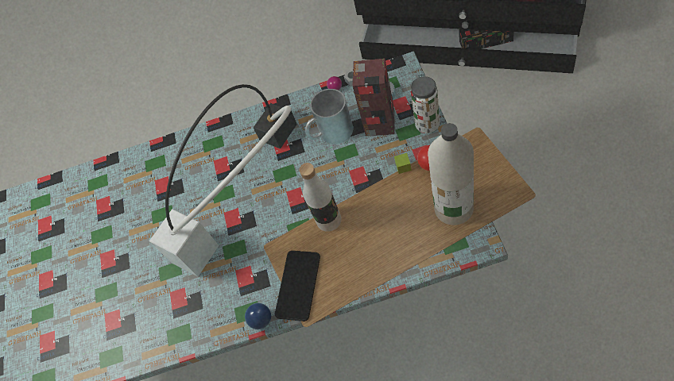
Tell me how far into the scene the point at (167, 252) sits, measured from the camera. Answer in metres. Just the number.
1.40

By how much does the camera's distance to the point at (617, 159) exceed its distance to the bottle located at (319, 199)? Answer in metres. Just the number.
0.82

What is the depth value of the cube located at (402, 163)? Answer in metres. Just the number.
1.48

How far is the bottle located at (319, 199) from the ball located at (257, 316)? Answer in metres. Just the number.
0.28

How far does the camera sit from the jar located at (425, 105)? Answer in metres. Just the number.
1.44

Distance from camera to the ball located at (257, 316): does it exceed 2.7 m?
no

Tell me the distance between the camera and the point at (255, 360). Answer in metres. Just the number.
2.06

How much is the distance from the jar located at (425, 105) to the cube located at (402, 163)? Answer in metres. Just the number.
0.14

